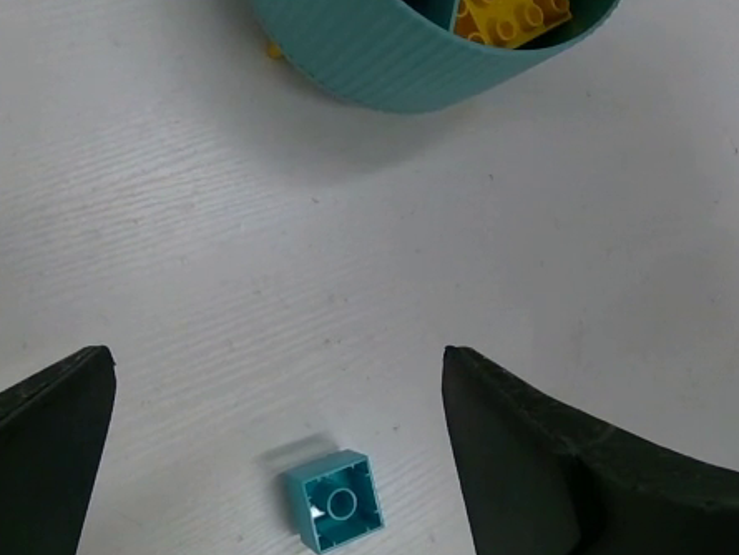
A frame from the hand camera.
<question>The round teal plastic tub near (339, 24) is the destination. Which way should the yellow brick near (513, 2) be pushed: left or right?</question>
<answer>left</answer>
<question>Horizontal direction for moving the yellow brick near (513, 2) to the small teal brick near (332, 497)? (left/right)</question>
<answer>left</answer>
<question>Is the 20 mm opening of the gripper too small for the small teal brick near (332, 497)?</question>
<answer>yes</answer>
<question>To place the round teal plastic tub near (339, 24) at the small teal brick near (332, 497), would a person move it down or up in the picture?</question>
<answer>down</answer>
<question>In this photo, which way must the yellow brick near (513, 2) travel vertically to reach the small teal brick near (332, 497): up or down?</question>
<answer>down</answer>
